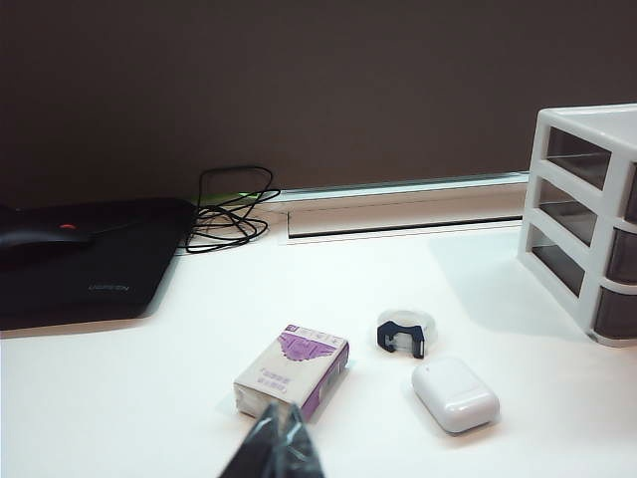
Prompt: Test: the purple-and-white box width greater than 3 cm? (Y/N)
Response: Y.

Prompt: Looking at this photo, what's the depth of the earphone case?
Response: Approx. 29.7 cm.

Prompt: Along the viewing direction, how far away is the purple-and-white box?
Response: Approx. 31.3 cm.

